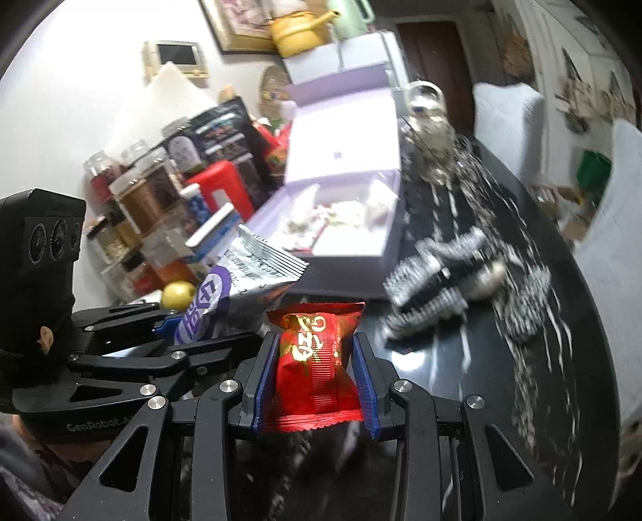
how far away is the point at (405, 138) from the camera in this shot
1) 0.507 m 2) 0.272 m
1)
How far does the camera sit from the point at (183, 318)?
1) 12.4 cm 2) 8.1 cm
1)
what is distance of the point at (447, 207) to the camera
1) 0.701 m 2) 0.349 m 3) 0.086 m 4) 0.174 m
2)
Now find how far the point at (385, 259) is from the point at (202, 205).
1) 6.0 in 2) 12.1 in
2)
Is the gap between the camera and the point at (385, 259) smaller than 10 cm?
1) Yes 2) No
2)
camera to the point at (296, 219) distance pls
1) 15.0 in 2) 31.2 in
1)
